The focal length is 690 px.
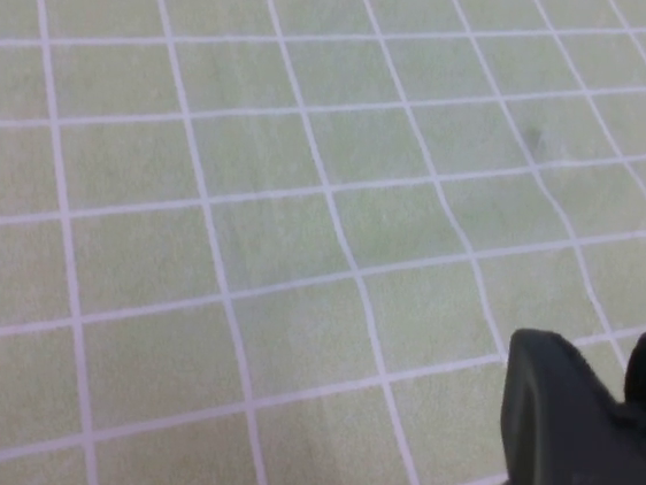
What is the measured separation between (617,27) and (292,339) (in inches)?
10.02

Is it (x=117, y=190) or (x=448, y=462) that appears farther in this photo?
(x=117, y=190)

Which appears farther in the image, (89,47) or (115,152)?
(89,47)

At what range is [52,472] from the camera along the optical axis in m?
0.20

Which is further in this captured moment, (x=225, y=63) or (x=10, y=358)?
(x=225, y=63)

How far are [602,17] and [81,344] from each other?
0.31 metres

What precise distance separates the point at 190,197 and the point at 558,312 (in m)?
0.15

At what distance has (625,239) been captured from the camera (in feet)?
0.97

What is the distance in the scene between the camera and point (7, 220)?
9.48 inches

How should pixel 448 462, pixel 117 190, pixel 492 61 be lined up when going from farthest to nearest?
pixel 492 61 → pixel 117 190 → pixel 448 462

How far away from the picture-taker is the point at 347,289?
256mm

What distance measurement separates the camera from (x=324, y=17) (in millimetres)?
326

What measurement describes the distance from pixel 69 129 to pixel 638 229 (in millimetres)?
236

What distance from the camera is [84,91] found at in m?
0.28

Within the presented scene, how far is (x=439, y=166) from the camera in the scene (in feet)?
0.97

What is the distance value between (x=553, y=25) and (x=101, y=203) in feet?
0.80

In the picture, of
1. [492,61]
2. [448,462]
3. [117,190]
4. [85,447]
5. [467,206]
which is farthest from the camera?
[492,61]

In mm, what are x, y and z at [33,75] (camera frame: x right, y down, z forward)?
(-113, -65, 274)

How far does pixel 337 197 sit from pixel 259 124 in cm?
4.5

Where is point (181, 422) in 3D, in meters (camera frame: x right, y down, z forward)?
(-0.044, 0.056, 0.219)

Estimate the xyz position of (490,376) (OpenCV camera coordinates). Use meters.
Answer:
(0.060, 0.048, 0.250)

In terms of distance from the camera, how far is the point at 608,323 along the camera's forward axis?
0.27 m

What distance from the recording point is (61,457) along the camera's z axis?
207 millimetres
